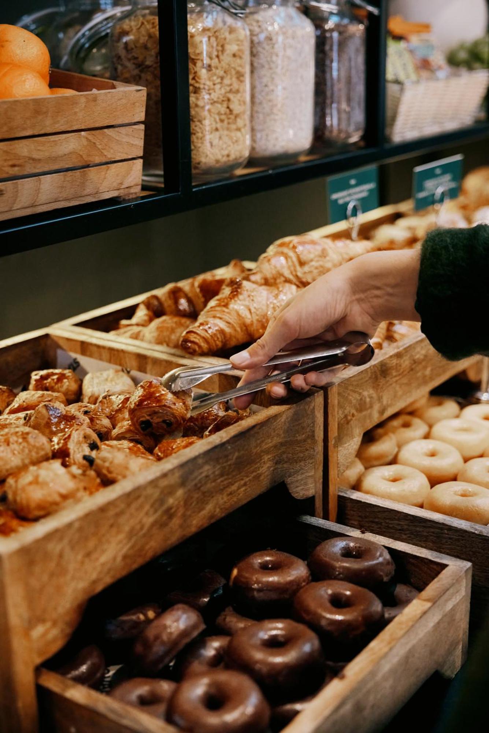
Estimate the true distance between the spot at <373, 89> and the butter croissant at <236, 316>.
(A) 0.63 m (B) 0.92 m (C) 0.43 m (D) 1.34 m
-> (C) 0.43 m
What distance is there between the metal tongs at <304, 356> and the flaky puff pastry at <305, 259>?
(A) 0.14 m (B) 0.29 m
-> (B) 0.29 m
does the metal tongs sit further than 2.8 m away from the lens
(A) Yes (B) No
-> (B) No
